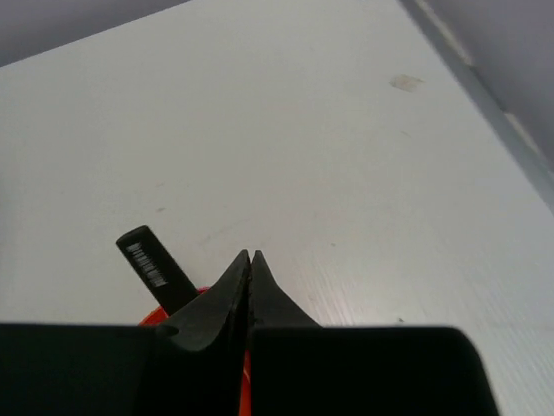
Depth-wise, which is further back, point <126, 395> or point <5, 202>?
point <5, 202>
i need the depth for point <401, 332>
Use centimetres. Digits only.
3.4
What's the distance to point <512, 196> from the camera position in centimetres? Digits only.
36.6
